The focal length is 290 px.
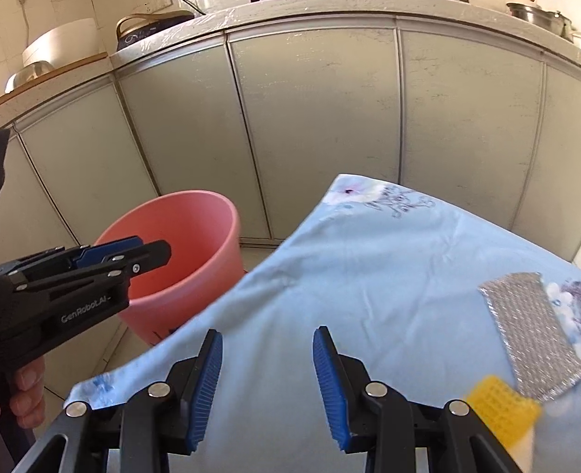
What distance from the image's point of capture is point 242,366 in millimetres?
206

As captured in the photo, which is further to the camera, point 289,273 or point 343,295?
point 289,273

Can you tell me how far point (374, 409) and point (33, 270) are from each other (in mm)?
204

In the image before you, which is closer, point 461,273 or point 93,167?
point 461,273

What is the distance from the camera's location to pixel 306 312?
0.792 feet

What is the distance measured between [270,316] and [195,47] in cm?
68.4

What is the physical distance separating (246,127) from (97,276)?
0.674 m

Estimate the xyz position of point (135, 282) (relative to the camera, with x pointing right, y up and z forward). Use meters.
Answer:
(-0.252, -0.072, 0.412)

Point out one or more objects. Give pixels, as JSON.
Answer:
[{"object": "silver bubble-foil pouch", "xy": [531, 337]}]

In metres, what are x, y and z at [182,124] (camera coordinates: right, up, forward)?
(-0.300, 0.328, 0.738)

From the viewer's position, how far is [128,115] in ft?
2.402

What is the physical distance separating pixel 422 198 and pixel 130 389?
0.366 metres

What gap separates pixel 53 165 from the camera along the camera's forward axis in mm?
501

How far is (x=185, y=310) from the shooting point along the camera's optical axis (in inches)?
11.28

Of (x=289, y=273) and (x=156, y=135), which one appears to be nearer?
(x=289, y=273)

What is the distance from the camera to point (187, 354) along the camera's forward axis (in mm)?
212

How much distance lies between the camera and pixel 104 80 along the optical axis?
61.4 centimetres

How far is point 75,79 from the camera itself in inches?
19.75
